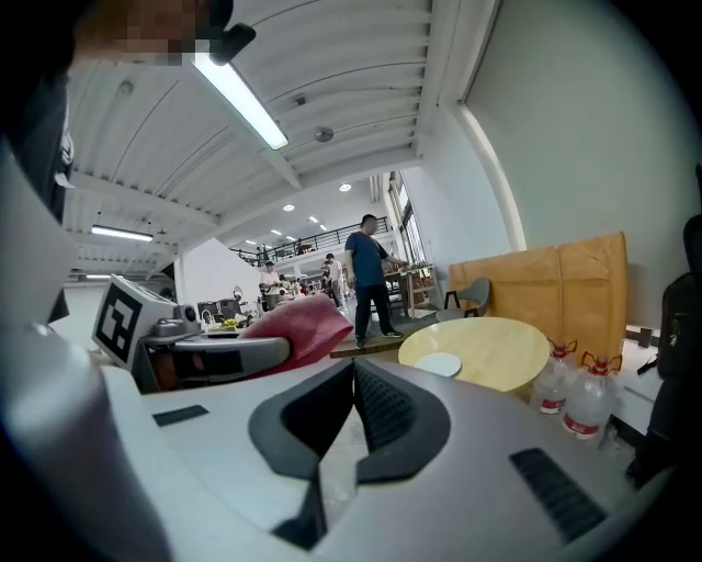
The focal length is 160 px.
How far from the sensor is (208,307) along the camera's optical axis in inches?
137.60

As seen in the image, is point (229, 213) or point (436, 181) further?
point (229, 213)

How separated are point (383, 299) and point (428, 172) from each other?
80.95 inches

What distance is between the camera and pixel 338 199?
4.959 metres

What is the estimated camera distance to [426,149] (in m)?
1.979

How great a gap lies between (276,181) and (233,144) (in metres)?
0.984

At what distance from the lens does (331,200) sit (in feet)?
16.219

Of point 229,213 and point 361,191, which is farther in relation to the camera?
point 361,191

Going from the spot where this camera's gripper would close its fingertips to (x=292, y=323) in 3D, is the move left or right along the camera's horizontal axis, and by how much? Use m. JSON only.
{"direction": "left", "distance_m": 0.055}

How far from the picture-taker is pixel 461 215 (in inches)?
65.89

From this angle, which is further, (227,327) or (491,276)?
(227,327)

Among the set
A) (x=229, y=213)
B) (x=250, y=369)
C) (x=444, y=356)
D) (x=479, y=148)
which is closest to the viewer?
(x=250, y=369)

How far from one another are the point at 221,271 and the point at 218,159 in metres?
3.958

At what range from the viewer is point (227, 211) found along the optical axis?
264.0 centimetres

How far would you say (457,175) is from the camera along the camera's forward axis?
1.477 metres

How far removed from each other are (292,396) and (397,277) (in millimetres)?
2800

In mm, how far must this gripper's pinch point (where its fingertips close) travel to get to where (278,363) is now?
74

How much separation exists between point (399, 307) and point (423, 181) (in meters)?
2.306

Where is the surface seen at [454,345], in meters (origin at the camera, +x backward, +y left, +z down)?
(-0.589, -0.420, 0.294)

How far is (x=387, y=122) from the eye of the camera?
5.451 feet

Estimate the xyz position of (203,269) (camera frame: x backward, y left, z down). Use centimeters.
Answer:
(-371.9, 423.5, -13.7)

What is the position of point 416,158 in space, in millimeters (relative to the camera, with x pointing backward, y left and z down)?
(-2186, -989, -1817)

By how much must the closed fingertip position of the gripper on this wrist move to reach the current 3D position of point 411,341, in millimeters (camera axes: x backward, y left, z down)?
(-634, -291, 275)

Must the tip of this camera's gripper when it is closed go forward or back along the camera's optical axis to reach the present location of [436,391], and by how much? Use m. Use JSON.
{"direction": "back", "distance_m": 0.045}

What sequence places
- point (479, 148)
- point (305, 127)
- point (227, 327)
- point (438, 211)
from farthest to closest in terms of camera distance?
1. point (438, 211)
2. point (227, 327)
3. point (305, 127)
4. point (479, 148)

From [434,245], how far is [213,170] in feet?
12.061

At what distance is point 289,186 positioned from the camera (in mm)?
2443
